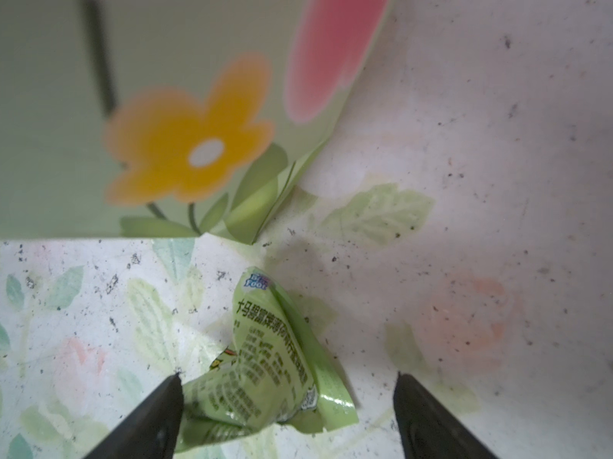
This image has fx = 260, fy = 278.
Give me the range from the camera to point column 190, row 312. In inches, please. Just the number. 6
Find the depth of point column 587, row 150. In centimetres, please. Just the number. 13
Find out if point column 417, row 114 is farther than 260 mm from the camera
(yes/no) No.
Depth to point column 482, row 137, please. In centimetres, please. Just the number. 13
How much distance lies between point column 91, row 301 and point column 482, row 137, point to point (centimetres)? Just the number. 23
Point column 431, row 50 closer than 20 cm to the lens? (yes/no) Yes.
